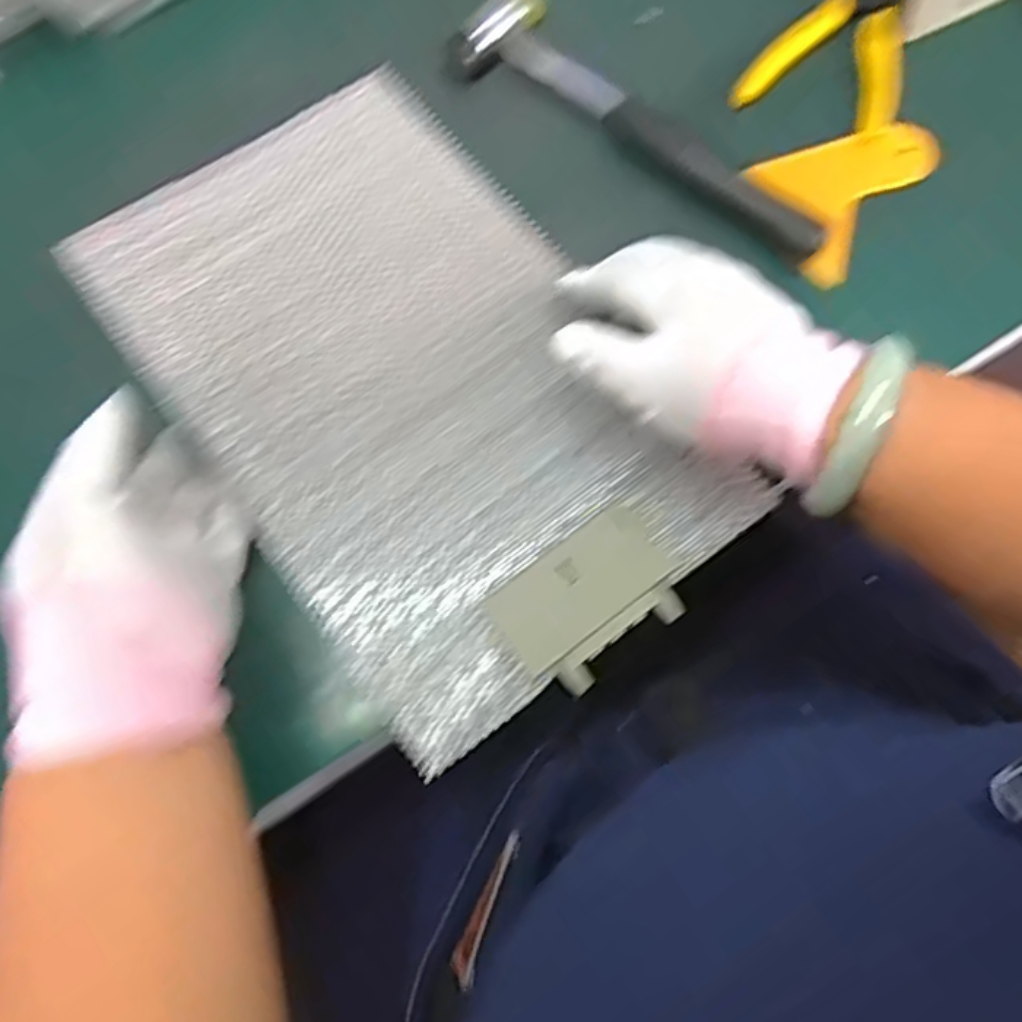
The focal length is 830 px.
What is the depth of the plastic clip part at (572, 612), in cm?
37.6
